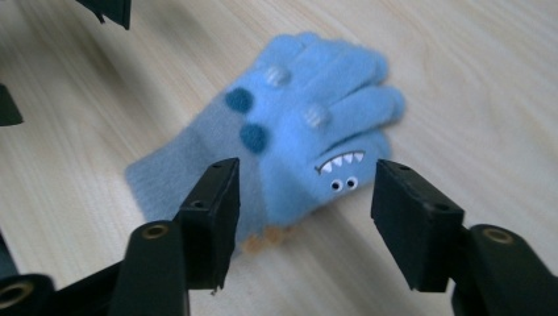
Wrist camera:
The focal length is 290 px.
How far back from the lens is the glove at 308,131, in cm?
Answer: about 14.3 centimetres
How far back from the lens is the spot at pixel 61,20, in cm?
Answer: about 19.9 centimetres
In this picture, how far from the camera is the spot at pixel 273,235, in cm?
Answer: about 13.0 centimetres
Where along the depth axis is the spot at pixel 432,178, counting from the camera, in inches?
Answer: about 5.5 inches
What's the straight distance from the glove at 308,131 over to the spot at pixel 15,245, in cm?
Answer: about 17.5 centimetres
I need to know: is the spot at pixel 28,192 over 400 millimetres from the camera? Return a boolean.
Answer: false
